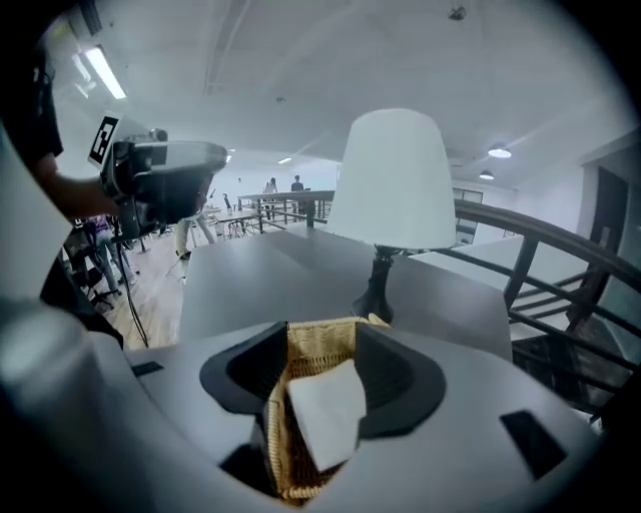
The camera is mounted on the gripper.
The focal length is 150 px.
Q1. In terms of distance from the camera, does the point at (259, 293) exceed the point at (424, 160)?
A1. Yes.

Q2. Report the depth value at the point at (365, 137). Roughly is fine.
A2. About 0.18 metres.

Q3. What is the distance between the point at (259, 293) and the point at (365, 137), measured point to point? Roughly is fine.
A3. About 0.43 metres.

Q4. Estimate, in the real 3D scene, the distance from the point at (280, 260) to the point at (289, 240). Roughly is fine.
A4. About 0.26 metres.

